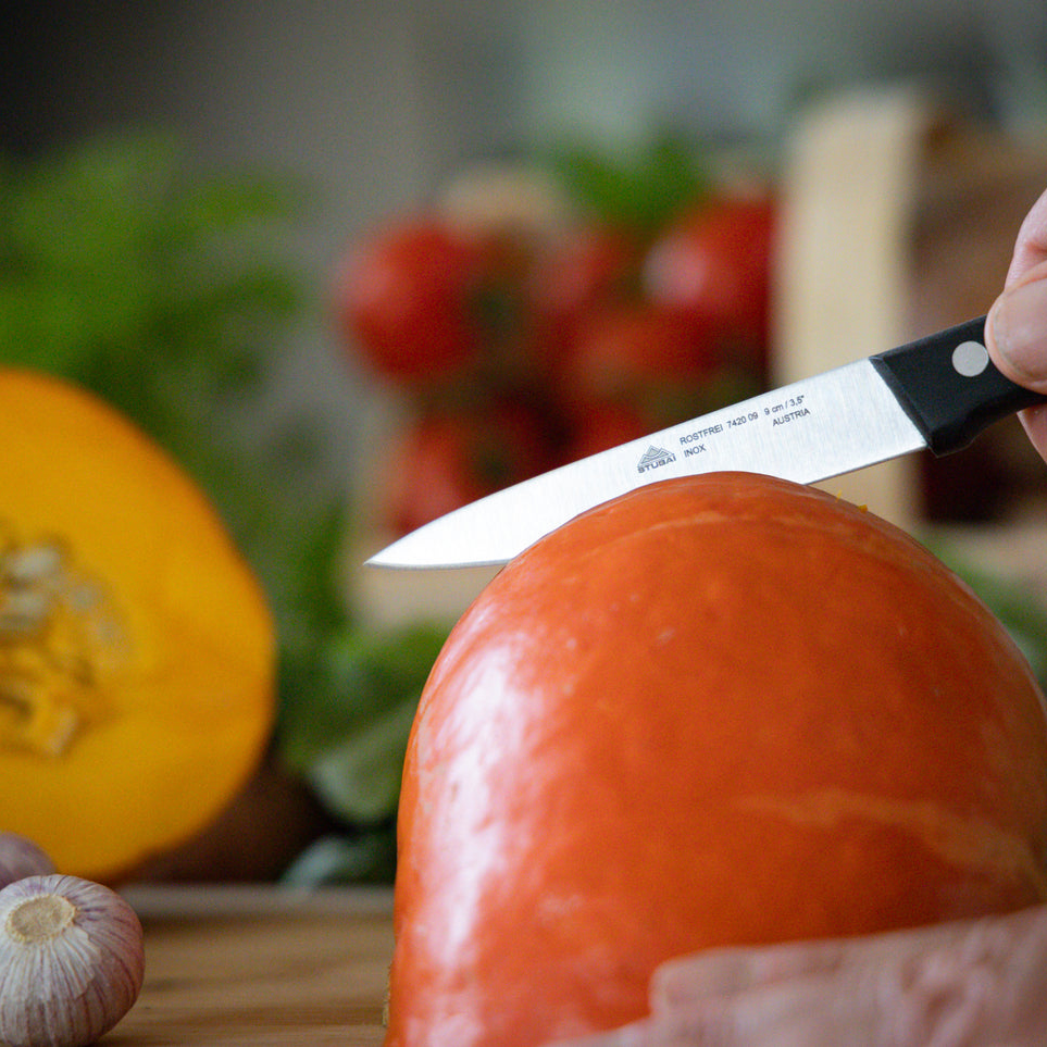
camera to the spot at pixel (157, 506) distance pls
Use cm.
42.1

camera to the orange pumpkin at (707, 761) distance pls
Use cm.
32.2

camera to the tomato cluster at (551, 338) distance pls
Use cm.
76.0

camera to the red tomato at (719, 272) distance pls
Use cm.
69.3

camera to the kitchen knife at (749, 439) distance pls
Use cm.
38.7

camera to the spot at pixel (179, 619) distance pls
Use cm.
42.4

